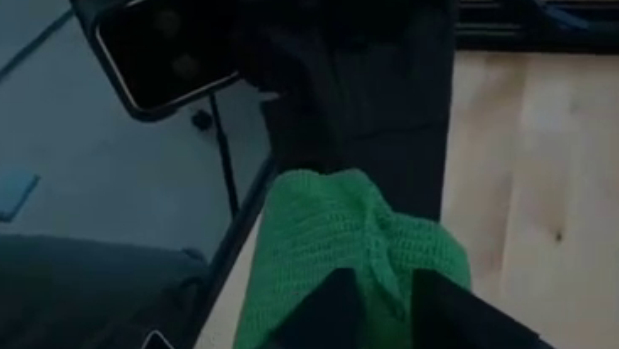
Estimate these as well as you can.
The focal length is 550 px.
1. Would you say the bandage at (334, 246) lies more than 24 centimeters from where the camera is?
Nope.
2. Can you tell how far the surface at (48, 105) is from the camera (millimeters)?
The surface at (48, 105) sits about 2071 millimeters away.
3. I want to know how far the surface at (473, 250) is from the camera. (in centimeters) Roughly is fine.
About 41 centimeters from the camera.
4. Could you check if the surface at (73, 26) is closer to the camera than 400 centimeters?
Yep.
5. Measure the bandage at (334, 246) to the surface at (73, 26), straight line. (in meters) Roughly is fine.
2.70 meters or so.
